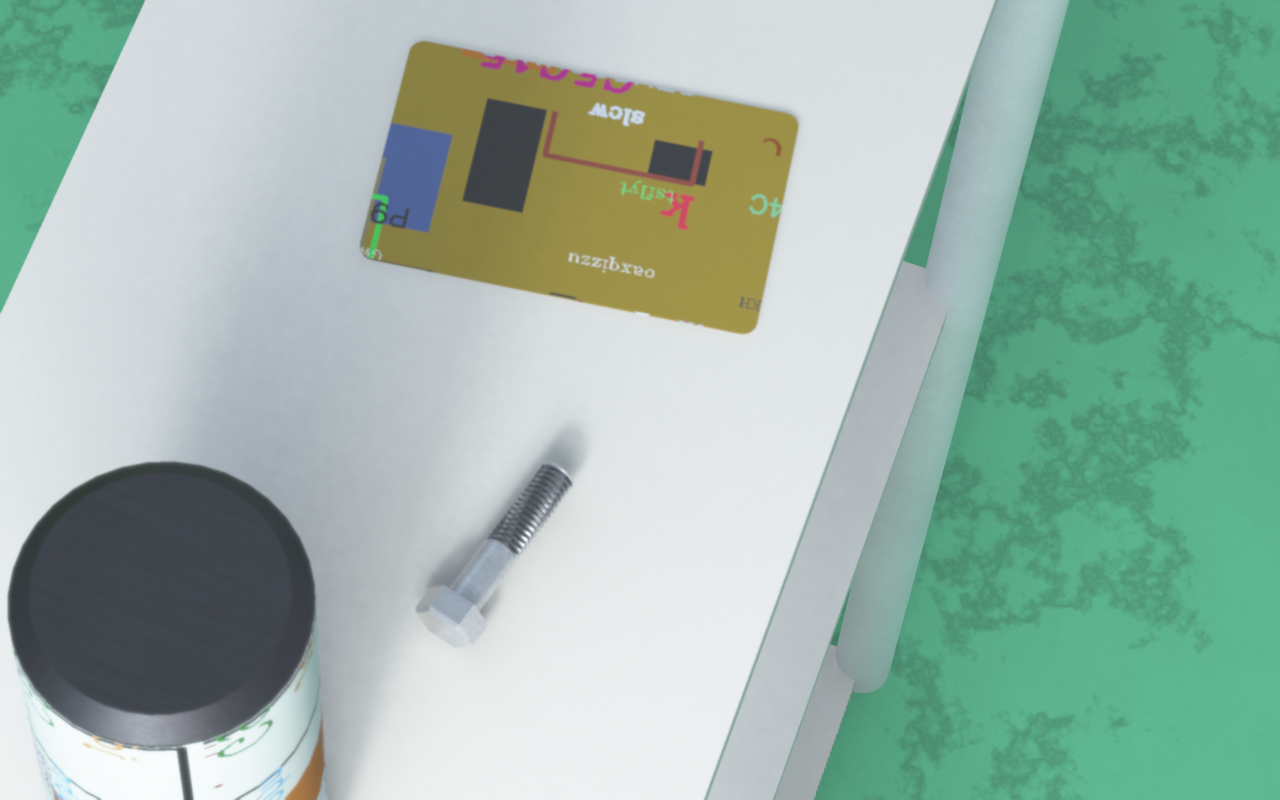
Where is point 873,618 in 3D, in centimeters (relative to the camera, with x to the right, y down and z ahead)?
(7.8, 7.3, 148.3)

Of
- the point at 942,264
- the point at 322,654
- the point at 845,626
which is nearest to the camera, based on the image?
the point at 322,654

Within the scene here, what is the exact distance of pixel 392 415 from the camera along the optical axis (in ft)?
3.02

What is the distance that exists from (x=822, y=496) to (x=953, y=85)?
0.30m

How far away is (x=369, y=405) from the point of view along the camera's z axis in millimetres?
921

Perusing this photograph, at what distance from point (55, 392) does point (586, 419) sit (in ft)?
0.36

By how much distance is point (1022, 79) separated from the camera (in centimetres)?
114.4

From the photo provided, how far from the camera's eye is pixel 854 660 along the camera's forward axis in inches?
59.89

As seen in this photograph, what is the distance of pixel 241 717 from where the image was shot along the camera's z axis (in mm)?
752

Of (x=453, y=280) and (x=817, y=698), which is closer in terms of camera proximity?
(x=453, y=280)

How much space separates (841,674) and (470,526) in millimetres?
639

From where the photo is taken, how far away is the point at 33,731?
0.79 meters

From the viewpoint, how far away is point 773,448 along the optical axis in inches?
36.28

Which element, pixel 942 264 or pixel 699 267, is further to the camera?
pixel 942 264

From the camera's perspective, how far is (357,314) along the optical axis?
3.051 ft

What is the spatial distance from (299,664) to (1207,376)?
0.89 metres

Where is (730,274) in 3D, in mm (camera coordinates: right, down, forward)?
(19, -27, 937)
